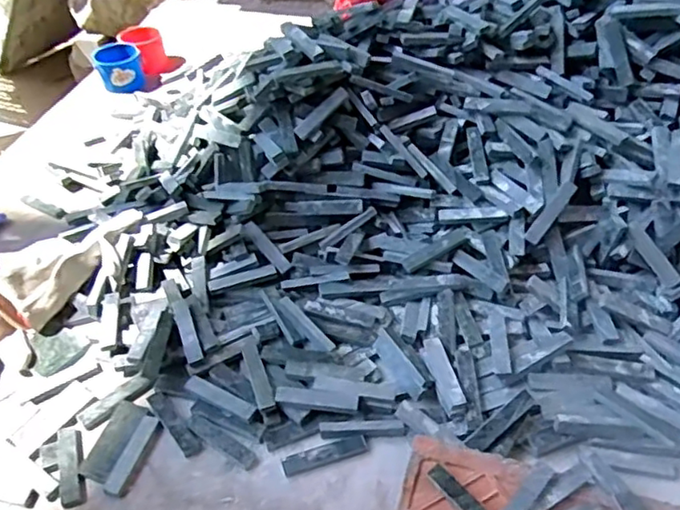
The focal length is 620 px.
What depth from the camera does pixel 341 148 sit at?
603mm

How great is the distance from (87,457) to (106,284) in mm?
163

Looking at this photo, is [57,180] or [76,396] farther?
[57,180]

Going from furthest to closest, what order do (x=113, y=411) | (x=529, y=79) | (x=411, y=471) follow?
(x=529, y=79)
(x=113, y=411)
(x=411, y=471)

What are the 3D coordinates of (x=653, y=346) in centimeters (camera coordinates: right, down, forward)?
(24.9, 7.2, 49.3)

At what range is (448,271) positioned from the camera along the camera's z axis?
56.2 cm

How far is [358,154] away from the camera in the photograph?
0.61m

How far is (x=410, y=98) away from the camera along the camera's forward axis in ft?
1.94

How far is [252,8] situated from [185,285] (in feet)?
2.05

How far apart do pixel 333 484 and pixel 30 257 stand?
0.33 m

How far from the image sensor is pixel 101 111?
0.79 m

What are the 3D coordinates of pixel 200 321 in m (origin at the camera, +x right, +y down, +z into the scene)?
(-0.117, 0.057, 0.524)

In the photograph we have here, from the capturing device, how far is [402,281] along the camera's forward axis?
1.812ft

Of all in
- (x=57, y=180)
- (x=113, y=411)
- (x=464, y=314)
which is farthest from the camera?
(x=57, y=180)

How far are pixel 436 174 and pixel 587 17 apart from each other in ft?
0.73

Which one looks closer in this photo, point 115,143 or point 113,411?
point 113,411

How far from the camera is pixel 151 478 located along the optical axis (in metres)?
0.45

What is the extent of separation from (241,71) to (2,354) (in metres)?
0.34

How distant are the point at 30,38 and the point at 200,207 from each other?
127.7 centimetres

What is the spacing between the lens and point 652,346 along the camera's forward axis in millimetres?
493

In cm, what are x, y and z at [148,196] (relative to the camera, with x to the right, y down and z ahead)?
(-18.7, -5.8, 60.9)

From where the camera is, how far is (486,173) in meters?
0.58

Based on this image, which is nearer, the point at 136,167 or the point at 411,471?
the point at 411,471
